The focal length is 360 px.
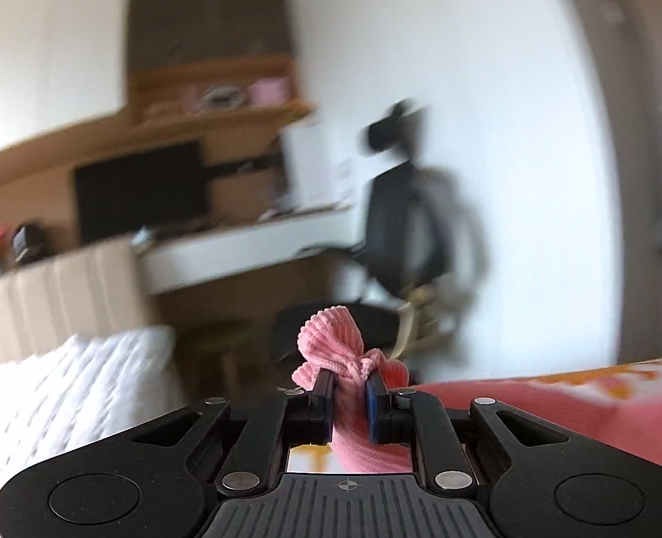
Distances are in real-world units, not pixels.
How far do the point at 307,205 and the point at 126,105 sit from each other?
951 mm

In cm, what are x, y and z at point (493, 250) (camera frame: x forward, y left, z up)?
(95.4, -45.8, 5.6)

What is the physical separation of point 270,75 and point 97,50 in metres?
1.03

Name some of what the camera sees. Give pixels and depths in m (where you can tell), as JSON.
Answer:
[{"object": "dark monitor", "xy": [138, 192], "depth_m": 1.547}, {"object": "black office chair", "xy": [408, 241], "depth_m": 0.971}, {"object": "pink garment", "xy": [331, 342]}, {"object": "white desk", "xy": [249, 260], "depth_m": 1.431}, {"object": "white knitted pillow", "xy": [80, 385], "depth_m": 0.687}]

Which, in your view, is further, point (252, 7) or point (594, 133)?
point (252, 7)

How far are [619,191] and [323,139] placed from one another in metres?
1.35

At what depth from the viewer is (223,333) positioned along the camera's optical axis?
163.6 cm

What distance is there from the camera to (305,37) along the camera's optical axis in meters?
1.66

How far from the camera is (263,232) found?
144.4cm

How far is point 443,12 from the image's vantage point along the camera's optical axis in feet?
2.79

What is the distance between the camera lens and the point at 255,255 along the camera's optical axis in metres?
1.44

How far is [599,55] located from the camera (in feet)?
1.84

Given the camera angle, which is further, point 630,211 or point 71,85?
point 71,85

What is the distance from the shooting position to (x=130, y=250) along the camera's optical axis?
117.7 centimetres

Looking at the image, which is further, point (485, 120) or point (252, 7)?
point (252, 7)

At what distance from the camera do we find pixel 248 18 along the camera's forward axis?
5.546ft

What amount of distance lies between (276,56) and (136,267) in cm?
138.6

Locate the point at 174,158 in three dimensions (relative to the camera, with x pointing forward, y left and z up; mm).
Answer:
(1629, 781, 557)
